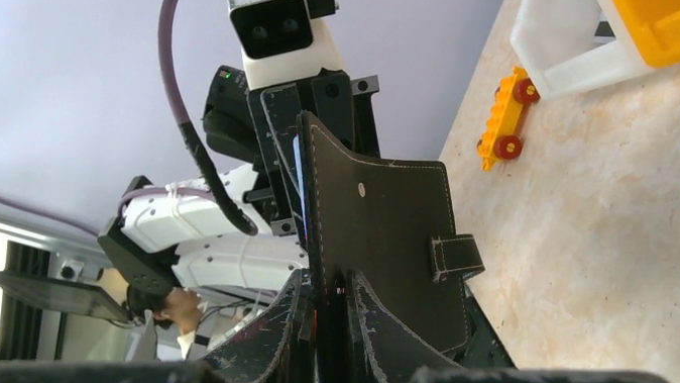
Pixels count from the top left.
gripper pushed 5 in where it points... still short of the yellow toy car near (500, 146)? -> yes
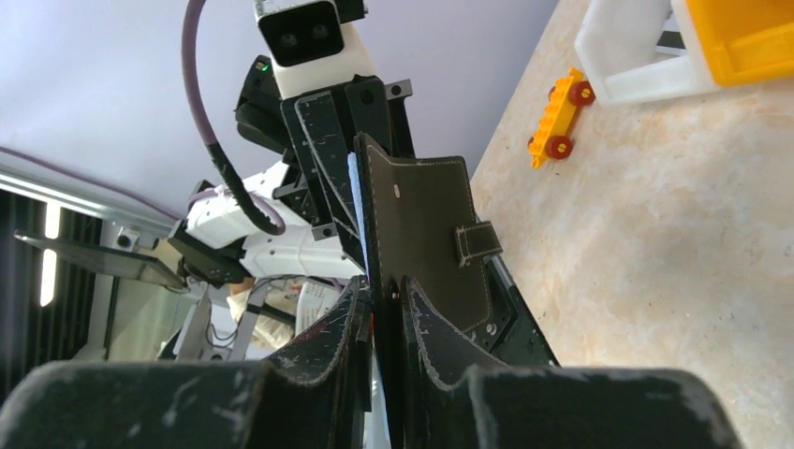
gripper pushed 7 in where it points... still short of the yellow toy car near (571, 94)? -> yes
